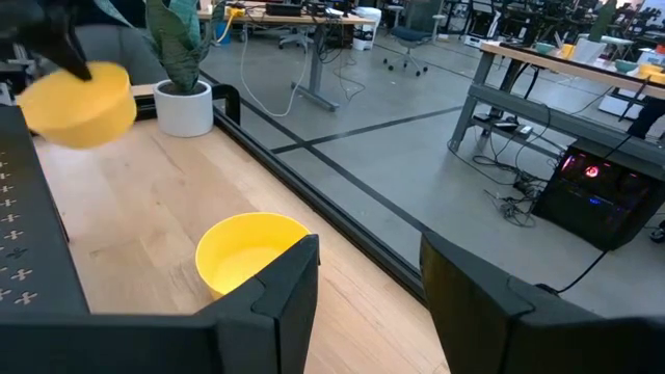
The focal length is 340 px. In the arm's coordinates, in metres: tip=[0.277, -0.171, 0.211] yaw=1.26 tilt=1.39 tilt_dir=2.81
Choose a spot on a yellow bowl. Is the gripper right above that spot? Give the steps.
Yellow bowl: at (241, 244)
Going straight down, the gripper lands: below the picture
Offset right in the picture ~ -0.095 m
Offset up in the picture ~ 0.210 m
Picture right, in the arm's axes = (cos(yaw), sin(yaw)) = (cos(1.26), sin(1.26)) = (0.306, 0.952)
Picture up, in the arm's axes = (-sin(yaw), cos(yaw)) = (-0.952, 0.306)
Move = offset right * picture right + offset up * picture up = -0.095 * (0.306, 0.952) + 0.210 * (-0.952, 0.306) = (-0.229, -0.026) m
New position = tip + move = (0.277, -0.171) + (-0.229, -0.026) = (0.048, -0.197) m
Distance to move = sqrt((-0.229)**2 + (-0.026)**2) = 0.230 m
Lined up (within 0.02 m)? 0.230 >= 0.02, so no
